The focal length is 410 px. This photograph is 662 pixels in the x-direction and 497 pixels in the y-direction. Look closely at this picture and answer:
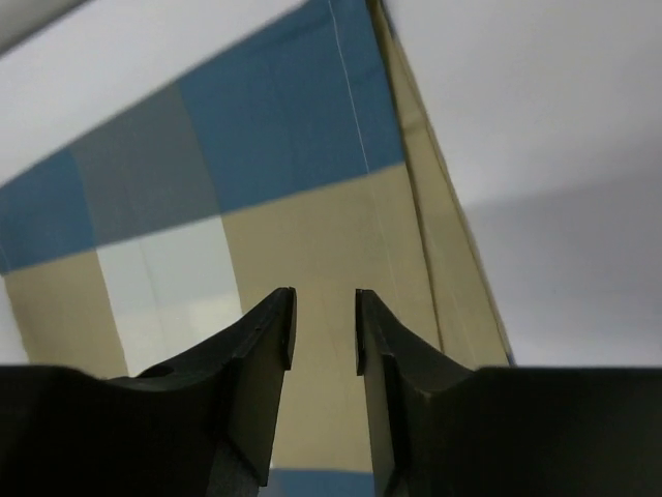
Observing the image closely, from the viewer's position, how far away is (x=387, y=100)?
243 mm

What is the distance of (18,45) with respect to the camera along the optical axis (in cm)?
39.0

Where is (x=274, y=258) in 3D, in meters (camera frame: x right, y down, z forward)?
(-0.047, 0.009, 0.292)

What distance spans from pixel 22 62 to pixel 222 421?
477mm

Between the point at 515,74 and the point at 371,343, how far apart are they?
184 mm

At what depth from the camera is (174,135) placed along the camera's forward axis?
316mm

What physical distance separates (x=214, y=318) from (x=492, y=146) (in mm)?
238

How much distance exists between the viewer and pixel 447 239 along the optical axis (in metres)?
0.240

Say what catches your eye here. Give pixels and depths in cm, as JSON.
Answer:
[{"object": "placemat", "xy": [259, 207], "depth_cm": 29.2}]

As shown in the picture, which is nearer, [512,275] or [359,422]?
[512,275]

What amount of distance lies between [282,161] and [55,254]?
28.3cm

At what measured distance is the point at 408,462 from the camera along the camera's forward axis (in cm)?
6.1

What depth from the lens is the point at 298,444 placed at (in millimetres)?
307

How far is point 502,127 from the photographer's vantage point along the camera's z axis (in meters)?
0.220

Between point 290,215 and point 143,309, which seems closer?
point 290,215

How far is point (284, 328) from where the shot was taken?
13.5 centimetres

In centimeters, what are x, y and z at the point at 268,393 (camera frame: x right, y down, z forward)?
(-1.9, 4.0, 11.0)
